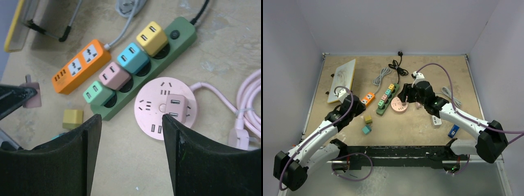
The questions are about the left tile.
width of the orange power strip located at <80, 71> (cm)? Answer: 5.8 centimeters.
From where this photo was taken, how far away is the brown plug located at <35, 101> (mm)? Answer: 293 millimeters.
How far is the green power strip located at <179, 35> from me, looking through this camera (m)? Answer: 0.275 meters.
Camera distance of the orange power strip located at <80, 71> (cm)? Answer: 36.0 centimeters.
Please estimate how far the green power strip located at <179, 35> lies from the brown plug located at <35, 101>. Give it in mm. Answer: 286 millimeters.
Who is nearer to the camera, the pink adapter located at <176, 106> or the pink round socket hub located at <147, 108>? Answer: The pink adapter.
